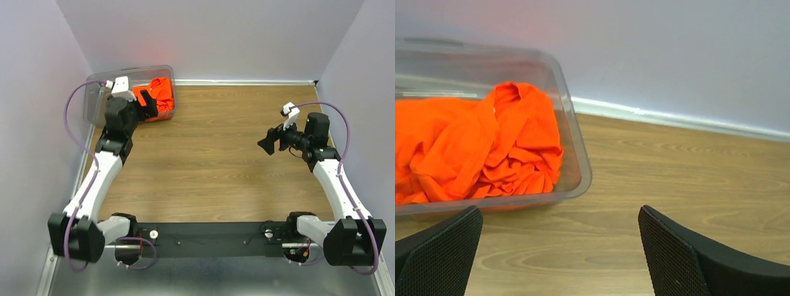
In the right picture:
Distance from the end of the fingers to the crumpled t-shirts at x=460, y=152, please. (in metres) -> Distance from the claw tips to the crumpled t-shirts at x=460, y=152 is estimated at 0.286 metres.
